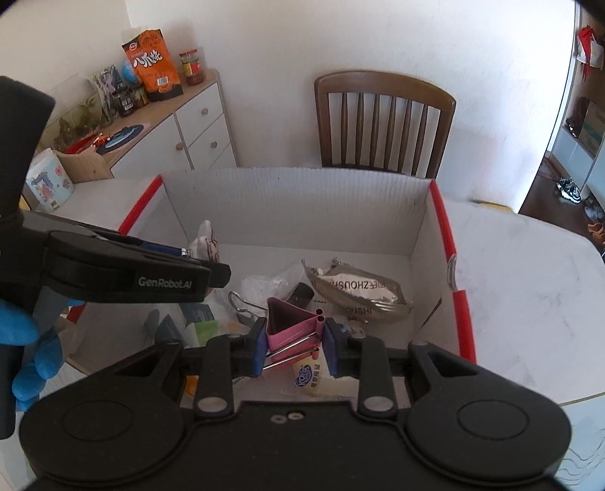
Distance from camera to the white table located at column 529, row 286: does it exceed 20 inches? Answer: Nope
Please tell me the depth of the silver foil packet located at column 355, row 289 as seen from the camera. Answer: About 8.8 inches
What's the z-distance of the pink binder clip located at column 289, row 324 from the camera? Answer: About 5.2 inches
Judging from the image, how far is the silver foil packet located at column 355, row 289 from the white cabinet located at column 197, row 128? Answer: About 32.5 inches
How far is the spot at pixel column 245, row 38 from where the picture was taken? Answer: About 28.8 inches
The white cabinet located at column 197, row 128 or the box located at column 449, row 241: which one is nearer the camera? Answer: The box
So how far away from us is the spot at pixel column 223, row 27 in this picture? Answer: About 27.5 inches
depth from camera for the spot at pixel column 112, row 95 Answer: About 26.1 inches
